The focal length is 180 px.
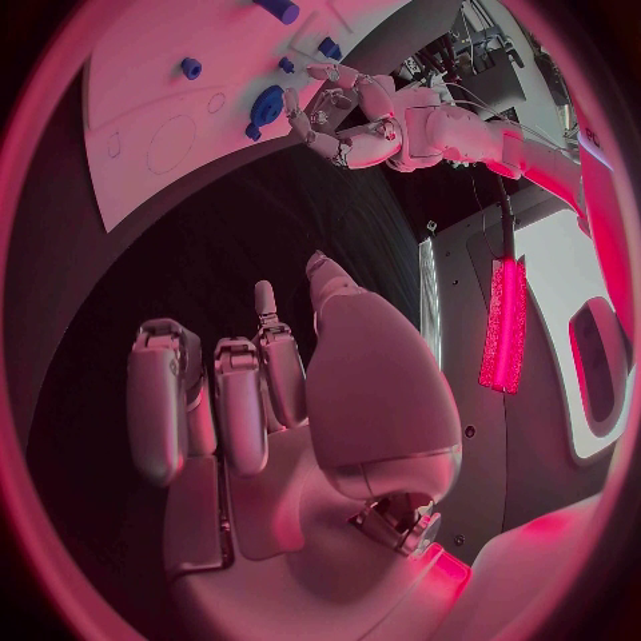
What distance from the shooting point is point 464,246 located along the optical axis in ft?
6.342

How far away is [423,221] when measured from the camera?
8.231ft

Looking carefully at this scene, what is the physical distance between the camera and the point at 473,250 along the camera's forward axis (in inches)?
69.26

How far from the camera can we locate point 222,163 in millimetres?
257

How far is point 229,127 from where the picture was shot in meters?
0.184

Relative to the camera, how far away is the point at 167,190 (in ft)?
0.587

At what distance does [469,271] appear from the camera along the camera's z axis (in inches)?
66.99

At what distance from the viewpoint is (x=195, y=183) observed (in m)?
0.230

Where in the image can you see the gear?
(262, 107)

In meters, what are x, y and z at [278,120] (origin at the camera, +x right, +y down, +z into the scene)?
(-0.072, -0.312, 0.268)
